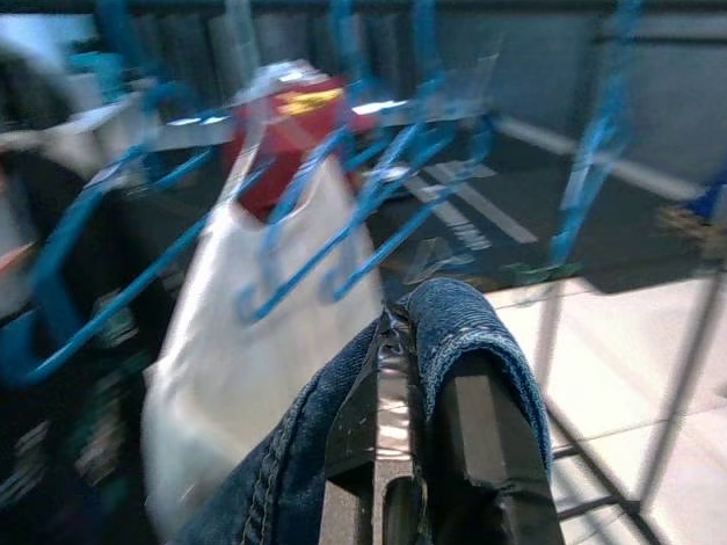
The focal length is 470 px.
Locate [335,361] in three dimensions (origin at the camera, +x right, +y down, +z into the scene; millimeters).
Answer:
(-7, 21, 109)

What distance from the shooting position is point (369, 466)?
6.2 centimetres

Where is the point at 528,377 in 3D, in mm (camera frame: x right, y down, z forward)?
(25, 16, 71)

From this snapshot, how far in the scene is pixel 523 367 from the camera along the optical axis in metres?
0.072

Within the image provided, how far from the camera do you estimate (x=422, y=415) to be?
6.7 cm

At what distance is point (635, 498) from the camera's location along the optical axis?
0.844 m

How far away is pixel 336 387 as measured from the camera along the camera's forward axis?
9.9 cm

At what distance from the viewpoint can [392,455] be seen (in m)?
0.061

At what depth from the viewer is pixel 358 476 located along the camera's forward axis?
0.062m

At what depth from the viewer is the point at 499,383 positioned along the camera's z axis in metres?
0.070

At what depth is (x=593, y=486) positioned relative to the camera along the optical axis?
0.861 m
